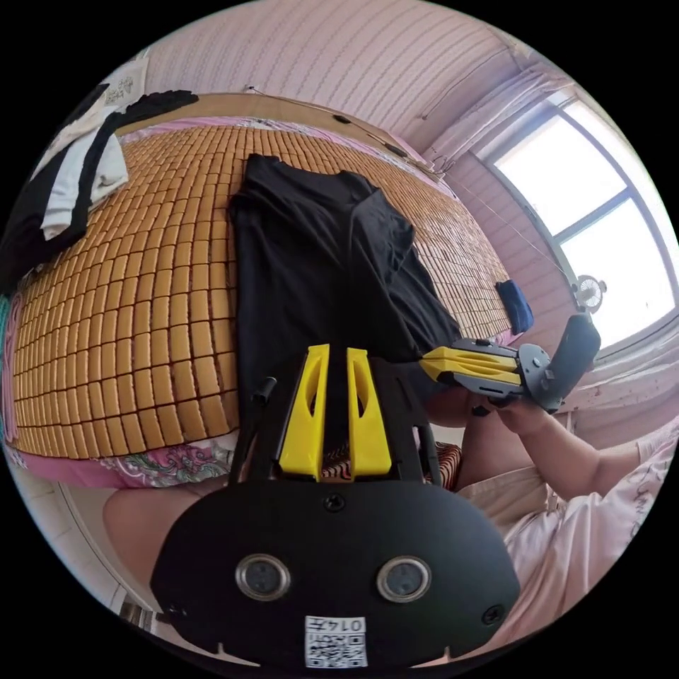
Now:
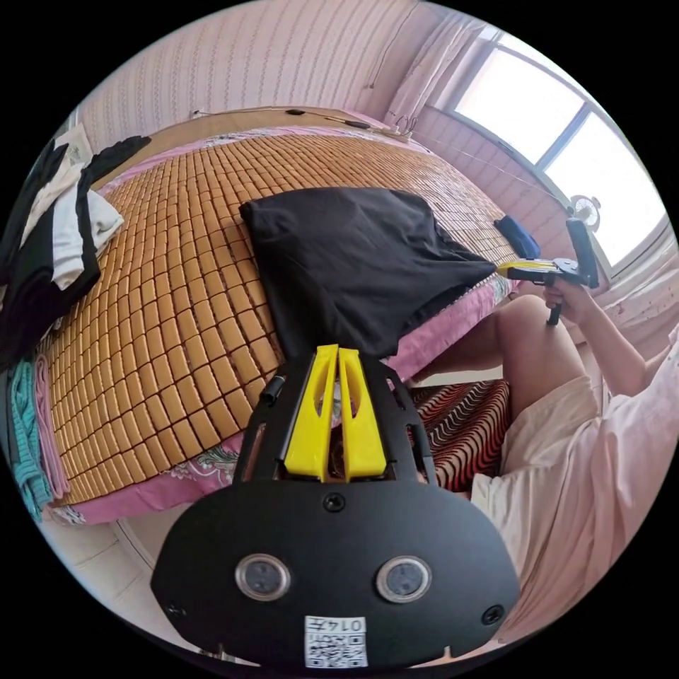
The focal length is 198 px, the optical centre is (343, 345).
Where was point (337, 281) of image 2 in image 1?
[308, 313]
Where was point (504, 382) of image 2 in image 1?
[457, 451]
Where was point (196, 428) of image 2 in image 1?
[127, 430]
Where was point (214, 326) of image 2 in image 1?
[166, 328]
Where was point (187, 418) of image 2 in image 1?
[121, 416]
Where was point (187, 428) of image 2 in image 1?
[120, 427]
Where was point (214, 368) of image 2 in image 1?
[155, 375]
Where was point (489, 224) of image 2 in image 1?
[490, 284]
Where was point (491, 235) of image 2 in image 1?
[489, 296]
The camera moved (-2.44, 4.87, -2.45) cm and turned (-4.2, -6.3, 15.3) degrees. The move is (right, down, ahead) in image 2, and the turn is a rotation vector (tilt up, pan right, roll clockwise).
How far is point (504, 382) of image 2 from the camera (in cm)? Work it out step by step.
Match in image 1: (457, 451)
Lens distortion: too large to triangulate
Depth by eye ≈ 38.5 cm
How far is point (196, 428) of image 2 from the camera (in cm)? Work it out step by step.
Match in image 1: (127, 430)
Lens distortion: too large to triangulate
Depth by eye ≈ 19.5 cm
